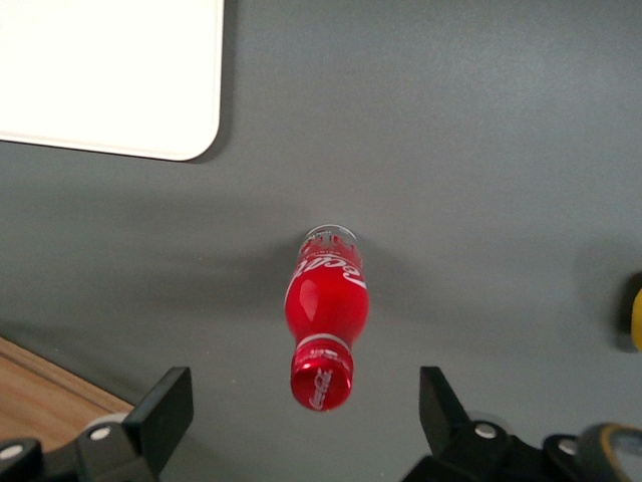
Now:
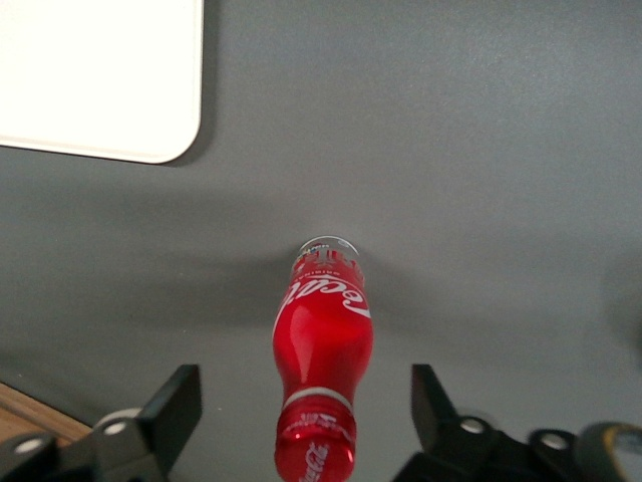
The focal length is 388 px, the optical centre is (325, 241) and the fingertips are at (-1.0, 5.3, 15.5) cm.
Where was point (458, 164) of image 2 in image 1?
[444, 160]
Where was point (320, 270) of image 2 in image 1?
[324, 250]
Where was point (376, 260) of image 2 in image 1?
[374, 247]
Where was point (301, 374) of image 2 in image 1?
[309, 326]
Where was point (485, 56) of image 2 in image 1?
[466, 67]
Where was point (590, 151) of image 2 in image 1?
[560, 149]
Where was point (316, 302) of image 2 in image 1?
[320, 274]
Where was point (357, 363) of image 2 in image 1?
[355, 321]
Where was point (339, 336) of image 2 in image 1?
[339, 299]
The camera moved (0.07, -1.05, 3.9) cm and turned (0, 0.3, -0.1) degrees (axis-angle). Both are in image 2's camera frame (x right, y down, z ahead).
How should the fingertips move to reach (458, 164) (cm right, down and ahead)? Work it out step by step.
In image 1: (444, 160)
Lens distortion: small
Without the rotation = (444, 160) rotated by (0, -0.3, 0.1) degrees = (442, 160)
Shift in x = 442 - 458 = -16 px
Pixels from centre = 442 - 325 = 117 px
Depth = (focal length * move right - pixels from centre * move ahead) / shift = (388 * 0.07 - 117 * 3.9) / (-16) = (27.16 - 456.3) / (-16) = -429.14 / (-16) = 26.8 cm
Right of the camera = (x - centre x) * depth / focal length = (458 - 325) * 26.8 / 388 = 9.2 cm
Down from the camera = (y - centre y) * depth / focal length = (164 - 241) * 26.8 / 388 = -5.3 cm
Offset = (right, down, depth) - fingertips = (9.2, -5.3, 26.8) - (-1.0, 5.3, 15.5) = (10.2, -10.6, 11.3) cm
If I closed now, would that point be between the fingertips? no
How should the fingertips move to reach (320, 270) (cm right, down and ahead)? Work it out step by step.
In image 1: (324, 250)
Lens distortion: small
Without the rotation = (324, 250) rotated by (0, -0.3, 0.1) degrees = (322, 250)
Shift in y = 250 - 270 = -20 px
Pixels from centre = 250 - 241 = 9 px
Depth = (focal length * move down - pixels from centre * move ahead) / shift = (388 * (-1.05) - 9 * 3.9) / (-20) = (-407.4 - 35.1) / (-20) = -442.5 / (-20) = 22.1 cm
Right of the camera = (x - centre x) * depth / focal length = (320 - 325) * 22.1 / 388 = -0.3 cm
Down from the camera = (y - centre y) * depth / focal length = (270 - 241) * 22.1 / 388 = 1.7 cm
Offset = (right, down, depth) - fingertips = (-0.3, 1.7, 22.1) - (-1.0, 5.3, 15.5) = (0.7, -3.6, 6.6) cm
If I closed now, would that point be between the fingertips? no
